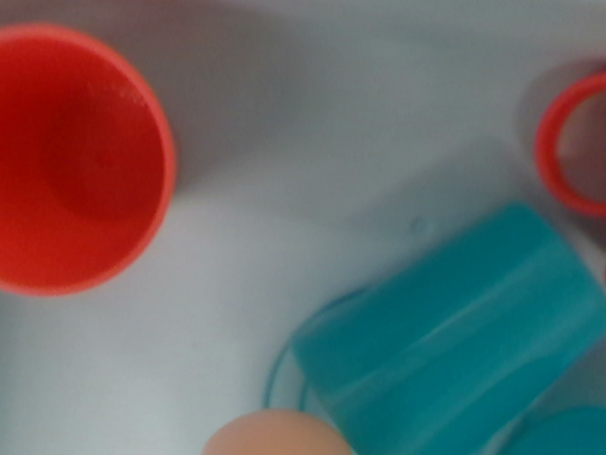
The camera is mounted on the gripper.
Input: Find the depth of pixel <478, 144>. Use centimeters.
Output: about 19.5 centimeters
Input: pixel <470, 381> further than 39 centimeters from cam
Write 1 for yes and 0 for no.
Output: 0
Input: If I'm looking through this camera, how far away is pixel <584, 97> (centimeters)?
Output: about 18.9 centimeters
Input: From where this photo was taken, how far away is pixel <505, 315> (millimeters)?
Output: about 172 millimeters
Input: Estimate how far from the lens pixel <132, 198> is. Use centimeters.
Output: about 19.3 centimeters
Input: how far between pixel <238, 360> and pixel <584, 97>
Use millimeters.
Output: about 91 millimeters
